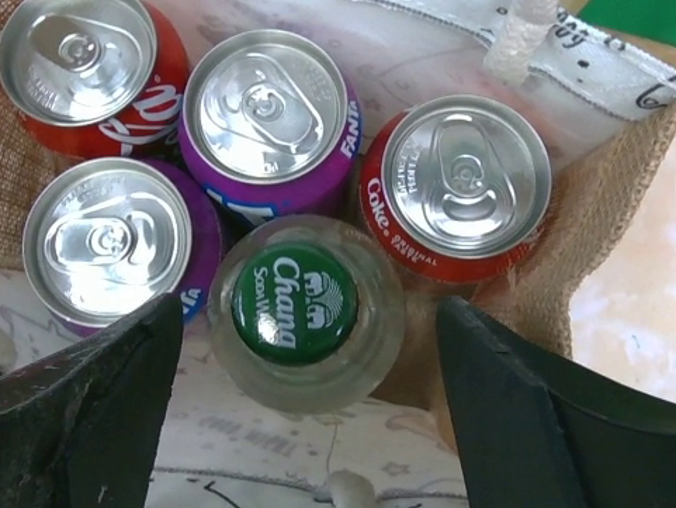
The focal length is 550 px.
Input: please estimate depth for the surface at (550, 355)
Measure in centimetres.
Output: 10.5 centimetres
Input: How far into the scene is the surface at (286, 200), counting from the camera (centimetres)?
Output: 18.1 centimetres
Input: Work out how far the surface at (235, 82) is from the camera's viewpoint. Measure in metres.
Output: 0.178 metres
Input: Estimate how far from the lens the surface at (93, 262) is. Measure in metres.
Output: 0.168 metres
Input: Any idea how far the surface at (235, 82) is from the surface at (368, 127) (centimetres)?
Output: 7.3 centimetres
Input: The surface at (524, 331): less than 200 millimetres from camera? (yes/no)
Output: yes
